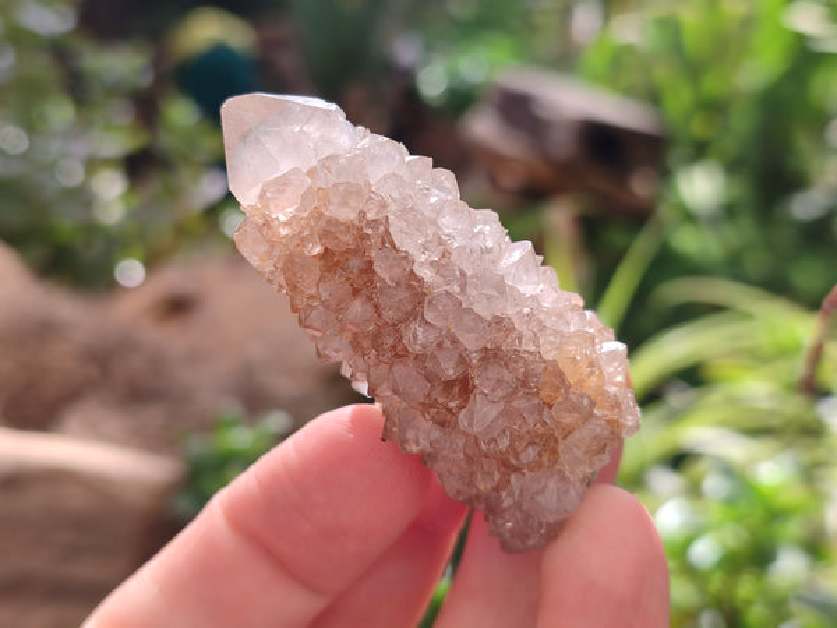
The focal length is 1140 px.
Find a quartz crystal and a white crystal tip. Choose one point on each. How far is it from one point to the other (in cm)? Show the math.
Quartz crystal: at (431, 311), depth ≈ 13.6 cm
White crystal tip: at (275, 137), depth ≈ 13.5 cm
Gap across the image ≈ 2.8 cm
Depth gap = 13.6 − 13.5 = 0.1 cm
Total distance = √(gap across the image² + depth gap²) = √(2.8² + 0.1²) = 2.8 cm
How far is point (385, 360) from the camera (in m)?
0.140
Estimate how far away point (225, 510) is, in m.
0.146
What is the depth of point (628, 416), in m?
0.141
